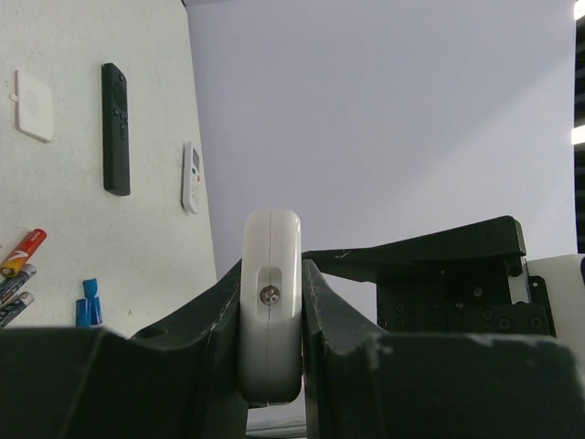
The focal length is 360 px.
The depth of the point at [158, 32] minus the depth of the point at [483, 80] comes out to -24 cm.
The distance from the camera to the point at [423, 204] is 85 cm.
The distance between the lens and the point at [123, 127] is 41 cm.
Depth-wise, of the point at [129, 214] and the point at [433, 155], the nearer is the point at [129, 214].
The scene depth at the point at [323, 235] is 85 cm.
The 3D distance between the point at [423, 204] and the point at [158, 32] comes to 66 cm.
